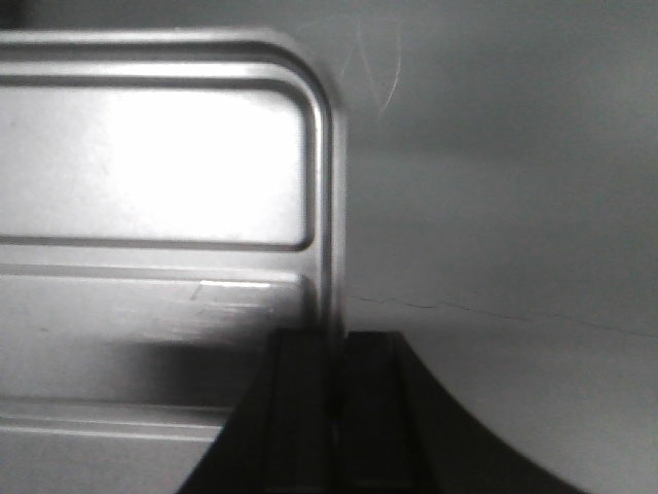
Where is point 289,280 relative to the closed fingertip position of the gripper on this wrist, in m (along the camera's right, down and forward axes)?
(-0.009, -0.018, -0.002)

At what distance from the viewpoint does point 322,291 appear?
0.117 metres

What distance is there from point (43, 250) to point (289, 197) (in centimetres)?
6.1

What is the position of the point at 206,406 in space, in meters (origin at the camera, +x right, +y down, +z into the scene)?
(-0.031, 0.044, 0.128)

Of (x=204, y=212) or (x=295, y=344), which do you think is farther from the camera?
(x=204, y=212)

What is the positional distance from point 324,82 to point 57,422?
10.7cm

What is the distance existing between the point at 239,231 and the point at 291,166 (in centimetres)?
2.0

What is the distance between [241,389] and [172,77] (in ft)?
0.245

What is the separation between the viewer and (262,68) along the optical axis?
10.8 cm

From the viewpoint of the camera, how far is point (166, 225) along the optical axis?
119mm

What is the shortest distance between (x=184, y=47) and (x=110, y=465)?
4.05 inches

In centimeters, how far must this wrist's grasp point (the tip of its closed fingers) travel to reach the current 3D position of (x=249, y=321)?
2.1

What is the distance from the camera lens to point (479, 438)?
0.076 m

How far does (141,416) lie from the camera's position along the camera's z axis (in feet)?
0.419

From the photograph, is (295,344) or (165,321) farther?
(165,321)

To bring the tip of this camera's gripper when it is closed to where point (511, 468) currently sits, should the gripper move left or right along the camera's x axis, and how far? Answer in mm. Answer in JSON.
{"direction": "right", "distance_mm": 25}

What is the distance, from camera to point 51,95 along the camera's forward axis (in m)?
0.117

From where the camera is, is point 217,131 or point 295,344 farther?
point 217,131

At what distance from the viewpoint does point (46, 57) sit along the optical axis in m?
0.111

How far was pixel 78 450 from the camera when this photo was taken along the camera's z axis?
129 millimetres

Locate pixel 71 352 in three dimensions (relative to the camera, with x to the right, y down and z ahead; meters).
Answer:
(-0.064, 0.030, 0.127)

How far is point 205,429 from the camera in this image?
0.418ft

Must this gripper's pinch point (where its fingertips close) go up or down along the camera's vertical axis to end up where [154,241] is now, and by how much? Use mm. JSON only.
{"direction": "up", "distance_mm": 27}

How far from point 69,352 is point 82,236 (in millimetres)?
30

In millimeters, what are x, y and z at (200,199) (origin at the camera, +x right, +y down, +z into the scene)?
(-29, -7, 118)
